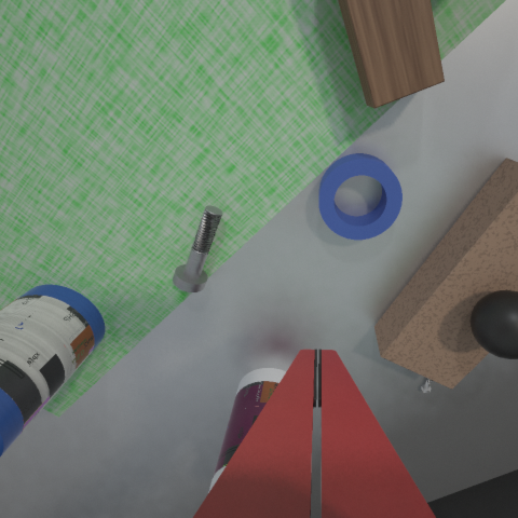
Give the straight-line distance between the bottle seen at [23, 365] and the tool tip. In centimeters, please.
approximately 19.5 cm

Tell me which way, left or right, the TCP should go for the bolt seen at [199, 254].
left

The ball is to the right of the end effector, true? True or false?
true

Horizontal alignment with the bolt seen at [426, 386] requires moving which way, left or right?
right

L/R offset to the roll of tape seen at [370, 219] from the tips, in centimeters?
right 3.3 cm

